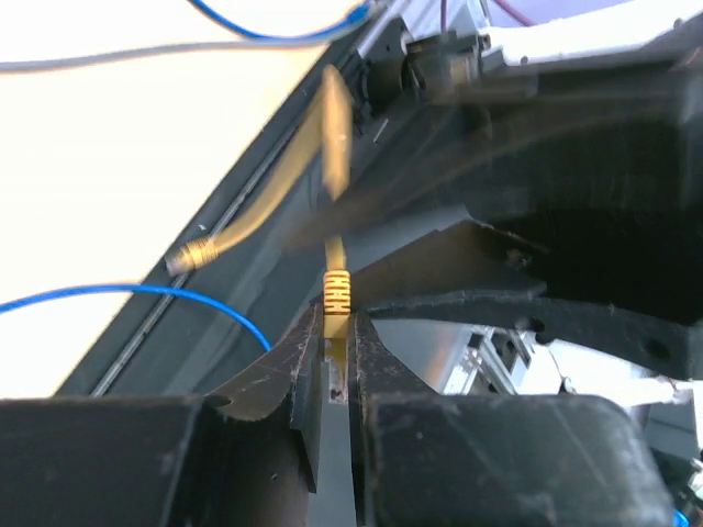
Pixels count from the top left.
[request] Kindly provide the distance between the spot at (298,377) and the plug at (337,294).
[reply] That's roughly 5.9 cm.
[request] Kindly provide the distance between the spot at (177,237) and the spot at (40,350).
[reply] That's roughly 12.8 cm.
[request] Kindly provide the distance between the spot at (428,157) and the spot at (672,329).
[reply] That's roughly 8.1 cm.
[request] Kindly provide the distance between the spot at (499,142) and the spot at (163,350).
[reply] That's roughly 34.1 cm.
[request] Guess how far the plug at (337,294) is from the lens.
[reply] Depth: 14.4 cm.
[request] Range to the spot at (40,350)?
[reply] Looks like 29.9 cm.
